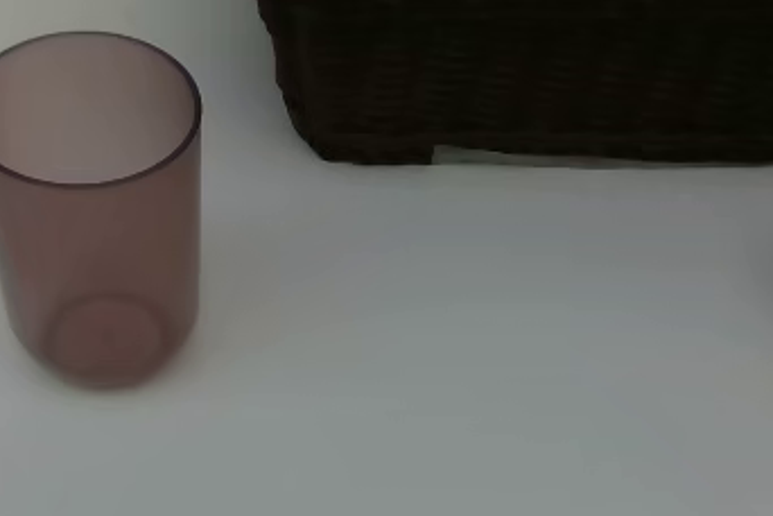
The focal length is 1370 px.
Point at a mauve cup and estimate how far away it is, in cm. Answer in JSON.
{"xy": [82, 121], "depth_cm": 43.7}
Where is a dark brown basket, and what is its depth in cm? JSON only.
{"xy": [744, 37], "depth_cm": 47.4}
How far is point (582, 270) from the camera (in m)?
0.507
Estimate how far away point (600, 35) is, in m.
0.471
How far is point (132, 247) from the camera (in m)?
0.405
